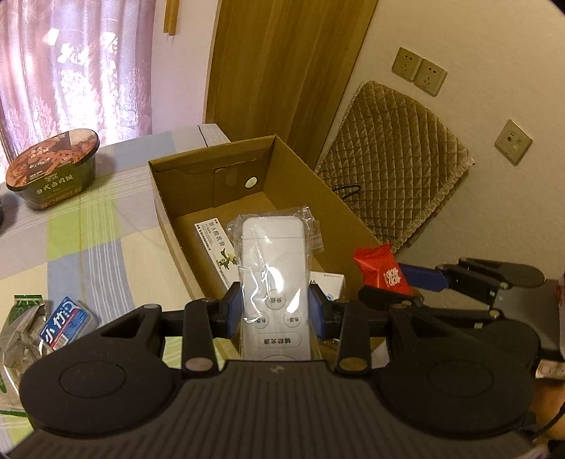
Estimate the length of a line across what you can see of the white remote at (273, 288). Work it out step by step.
True size ≈ 3.3 cm
Opposite edges: (242, 289), (307, 287)
Size in pixels = sqrt((307 - 242)^2 + (289 - 287)^2) = 65 px
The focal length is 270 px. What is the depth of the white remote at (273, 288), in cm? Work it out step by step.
Distance from the camera = focal length * true size / size in pixels = 270 * 3.3 / 65 = 13.7 cm
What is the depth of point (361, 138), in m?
0.785
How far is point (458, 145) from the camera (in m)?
0.543
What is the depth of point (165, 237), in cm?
39.9
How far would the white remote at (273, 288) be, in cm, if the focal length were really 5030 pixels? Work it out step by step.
Distance from the camera = focal length * true size / size in pixels = 5030 * 3.3 / 65 = 255.4 cm
